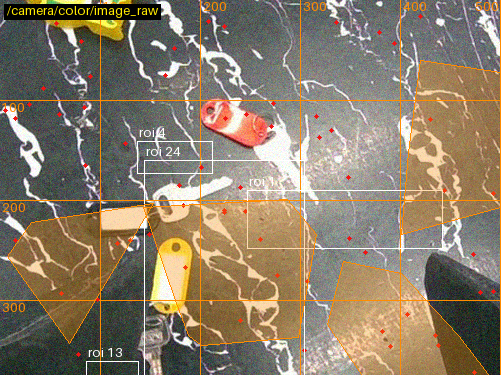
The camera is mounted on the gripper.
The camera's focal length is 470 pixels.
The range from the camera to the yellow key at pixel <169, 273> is 305 mm.
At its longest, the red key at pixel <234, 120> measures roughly 50 mm.
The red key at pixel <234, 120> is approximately 23 mm in width.
